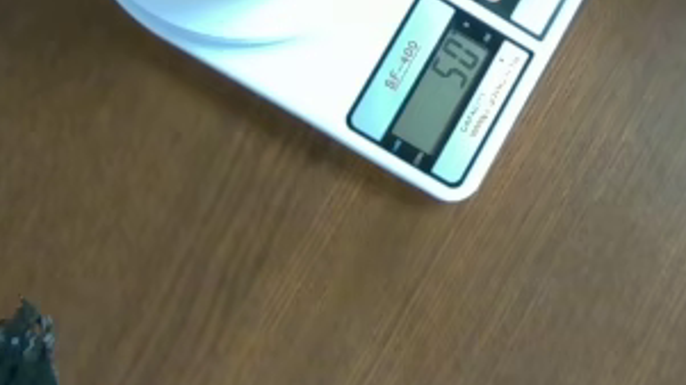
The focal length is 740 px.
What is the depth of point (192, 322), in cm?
31.5
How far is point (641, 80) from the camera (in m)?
0.33
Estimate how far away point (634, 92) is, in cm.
33.3
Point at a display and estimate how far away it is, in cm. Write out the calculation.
Pixel: (422, 124)
Edge pixels: (411, 145), (470, 39)
Size in pixels = √((470 - 411)² + (145 - 39)²) = 121 px
True size ≈ 5.1 cm
Depth = focal length · true size / size in pixels = 740 · 5.1 / 121 = 31.2 cm
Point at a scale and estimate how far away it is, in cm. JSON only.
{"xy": [397, 55], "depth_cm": 31.0}
